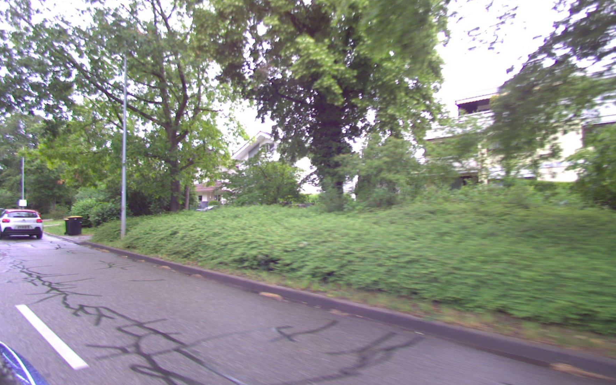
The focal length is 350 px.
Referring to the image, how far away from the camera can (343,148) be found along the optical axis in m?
15.5

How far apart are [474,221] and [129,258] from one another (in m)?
10.2

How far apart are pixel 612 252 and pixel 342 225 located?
500 cm

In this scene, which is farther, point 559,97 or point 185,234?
point 185,234

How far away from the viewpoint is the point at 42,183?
42769mm

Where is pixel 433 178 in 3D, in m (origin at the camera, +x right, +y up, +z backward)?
(4.50, 0.50, -12.63)

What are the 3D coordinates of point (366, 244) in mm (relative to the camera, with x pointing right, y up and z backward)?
(1136, -985, -6798)

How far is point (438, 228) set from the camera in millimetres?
7638

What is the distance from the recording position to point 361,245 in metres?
6.68

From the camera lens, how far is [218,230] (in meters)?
9.55

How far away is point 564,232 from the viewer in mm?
5827

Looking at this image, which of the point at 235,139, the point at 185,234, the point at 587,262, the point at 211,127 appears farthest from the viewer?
the point at 235,139

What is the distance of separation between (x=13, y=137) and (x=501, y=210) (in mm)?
63862

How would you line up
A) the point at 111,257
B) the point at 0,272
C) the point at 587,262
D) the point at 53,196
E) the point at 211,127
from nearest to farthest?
the point at 587,262 < the point at 0,272 < the point at 111,257 < the point at 211,127 < the point at 53,196

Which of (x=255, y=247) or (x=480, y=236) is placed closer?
(x=480, y=236)

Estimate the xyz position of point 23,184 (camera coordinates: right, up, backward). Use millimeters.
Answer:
(-39518, 1039, -47964)

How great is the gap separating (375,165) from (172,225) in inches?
270

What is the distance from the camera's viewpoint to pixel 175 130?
1619 centimetres

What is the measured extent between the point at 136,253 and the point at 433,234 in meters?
9.10

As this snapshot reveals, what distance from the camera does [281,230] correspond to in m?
8.83

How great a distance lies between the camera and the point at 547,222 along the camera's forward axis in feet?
24.4

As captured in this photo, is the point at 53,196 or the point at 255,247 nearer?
the point at 255,247

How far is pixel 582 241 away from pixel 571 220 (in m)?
2.12
